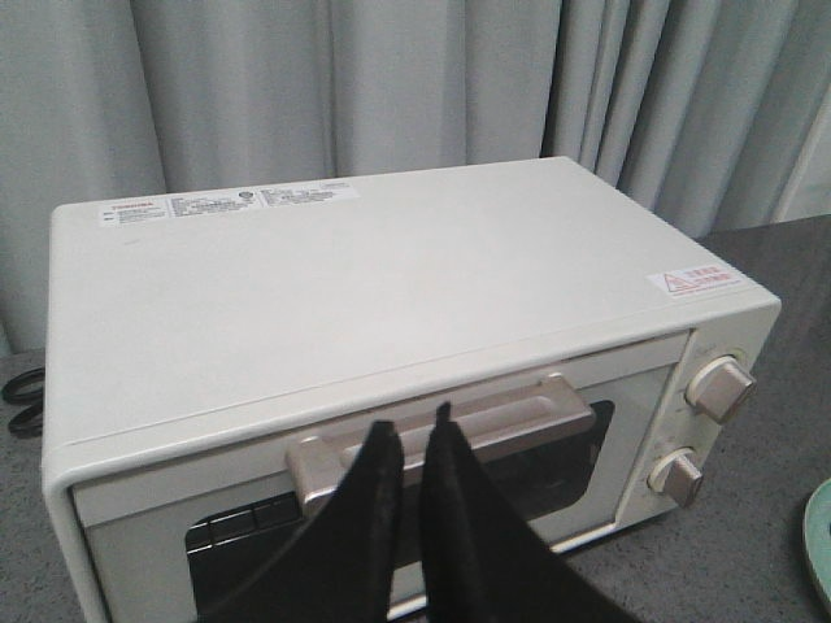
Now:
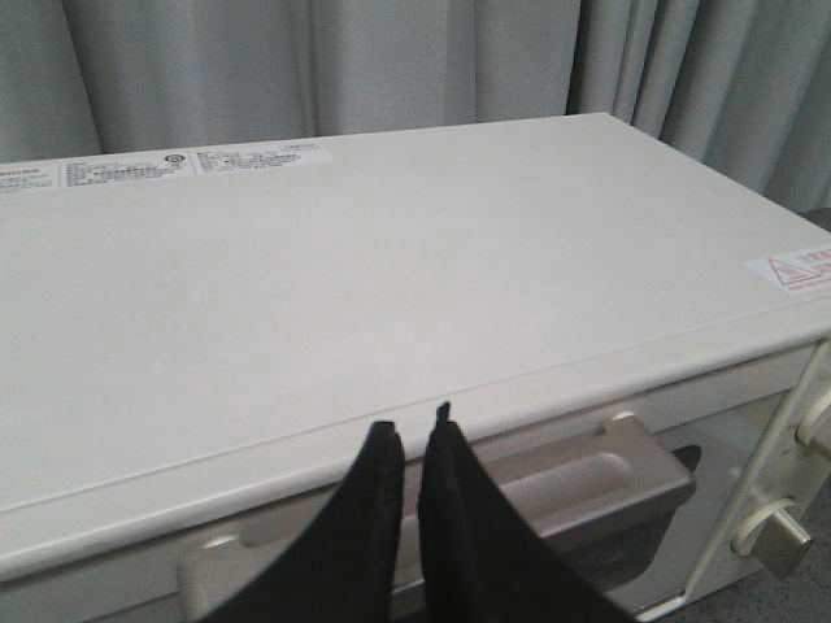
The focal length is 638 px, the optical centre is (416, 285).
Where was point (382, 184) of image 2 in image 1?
[396, 216]
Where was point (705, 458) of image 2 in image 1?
[618, 411]
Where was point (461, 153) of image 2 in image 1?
[454, 191]
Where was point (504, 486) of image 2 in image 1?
[475, 415]
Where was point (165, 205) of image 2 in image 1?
[245, 231]
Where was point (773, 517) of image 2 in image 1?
[676, 460]
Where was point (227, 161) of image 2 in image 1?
[284, 197]
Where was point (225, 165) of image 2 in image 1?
[282, 200]
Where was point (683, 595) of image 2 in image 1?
[614, 522]
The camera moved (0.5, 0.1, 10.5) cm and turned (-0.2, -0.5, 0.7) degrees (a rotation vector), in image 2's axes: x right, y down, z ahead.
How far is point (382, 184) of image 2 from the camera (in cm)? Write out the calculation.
In image 1: (396, 216)
Lens distortion: small
Corrected for the turn = (396, 216) rotated by (0.2, 0.5, -0.7) degrees = (401, 214)
Disparity in y = 214 - 184 = 30 px
Pixels from centre = 214 - 285 = -71 px
Depth = (focal length * move down - pixels from centre * move ahead) / disparity = (638 * 0.1 - (-71) * 10.5) / 30 = (63.8 - (-745.5)) / 30 = 809.3 / 30 = 27.0 cm
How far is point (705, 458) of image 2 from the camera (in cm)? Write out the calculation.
In image 1: (618, 411)
Lens distortion: small
Corrected for the turn = (618, 411) rotated by (0.2, 0.5, -0.7) degrees = (626, 407)
Disparity in x = 626 - 705 = -79 px
Pixels from centre = 626 - 416 = 210 px
Depth = (focal length * move right - pixels from centre * move ahead) / disparity = (638 * 0.5 - 210 * 10.5) / (-79) = (319 - 2205) / (-79) = -1886 / (-79) = 23.9 cm
